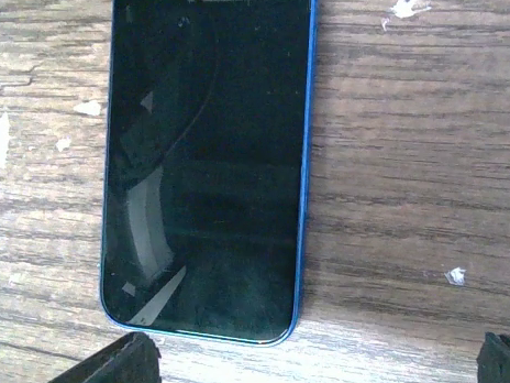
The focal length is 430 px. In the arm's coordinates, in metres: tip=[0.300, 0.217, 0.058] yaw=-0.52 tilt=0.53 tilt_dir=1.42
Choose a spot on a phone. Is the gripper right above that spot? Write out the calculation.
Phone: at (214, 51)
Spot straight below the gripper: (345, 321)
Offset right in the image ≈ -0.041 m
Offset up in the image ≈ 0.087 m
Image right, in the arm's axes = (cos(yaw), sin(yaw)) = (cos(-0.52), sin(-0.52)) = (0.868, -0.497)
Image up, in the arm's axes = (-sin(yaw), cos(yaw)) = (0.497, 0.868)
Move = offset right × image right + offset up × image up = -0.041 × (0.868, -0.497) + 0.087 × (0.497, 0.868) = (0.008, 0.096) m
Goal = tip + move = (0.300, 0.217) + (0.008, 0.096) = (0.308, 0.313) m
Length of the move = √(0.008² + 0.096²) = 0.096 m
Lined up (within 0.02 m)? 0.096 ≥ 0.02, so no
